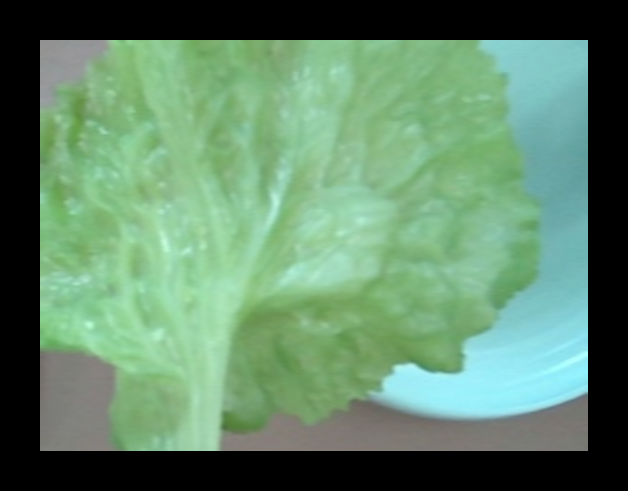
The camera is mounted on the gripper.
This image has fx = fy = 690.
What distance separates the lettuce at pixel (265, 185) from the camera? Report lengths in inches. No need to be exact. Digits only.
5
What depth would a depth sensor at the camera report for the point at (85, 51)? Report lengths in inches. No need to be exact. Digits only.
12
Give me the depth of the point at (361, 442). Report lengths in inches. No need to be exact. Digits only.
13
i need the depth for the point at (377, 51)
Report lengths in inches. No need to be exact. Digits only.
5
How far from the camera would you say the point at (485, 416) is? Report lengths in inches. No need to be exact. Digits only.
12
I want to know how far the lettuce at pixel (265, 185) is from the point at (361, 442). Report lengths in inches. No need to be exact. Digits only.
9
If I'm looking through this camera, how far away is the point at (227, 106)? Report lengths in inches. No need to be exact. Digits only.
5
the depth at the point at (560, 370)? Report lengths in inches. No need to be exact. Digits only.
12
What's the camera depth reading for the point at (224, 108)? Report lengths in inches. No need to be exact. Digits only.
5
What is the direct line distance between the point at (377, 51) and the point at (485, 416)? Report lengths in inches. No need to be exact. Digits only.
9
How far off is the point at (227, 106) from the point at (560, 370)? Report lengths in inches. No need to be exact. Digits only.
9
